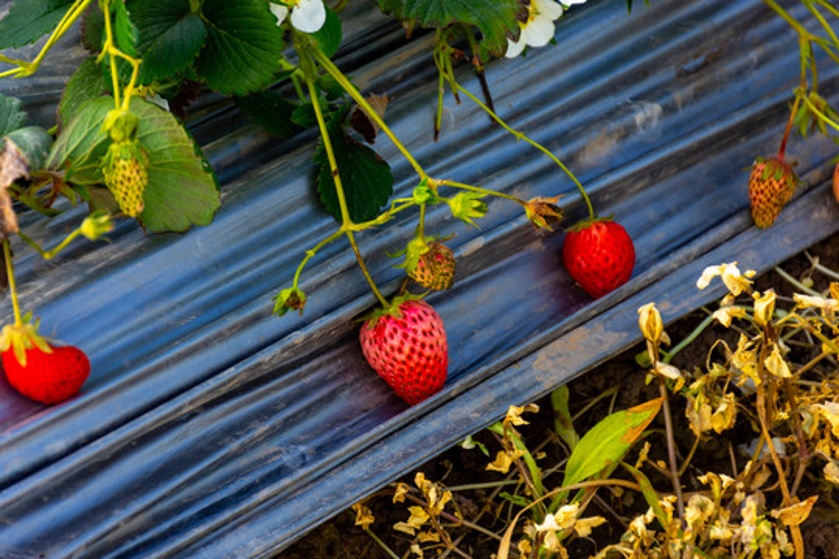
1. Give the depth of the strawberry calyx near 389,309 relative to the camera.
60.7 cm
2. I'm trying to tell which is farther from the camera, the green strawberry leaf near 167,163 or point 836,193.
point 836,193
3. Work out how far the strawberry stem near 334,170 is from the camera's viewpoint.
59.2 cm
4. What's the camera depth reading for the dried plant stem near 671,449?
58.7 cm
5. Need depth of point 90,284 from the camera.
61.3 cm
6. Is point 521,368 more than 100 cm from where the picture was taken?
no
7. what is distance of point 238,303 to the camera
62.3 cm
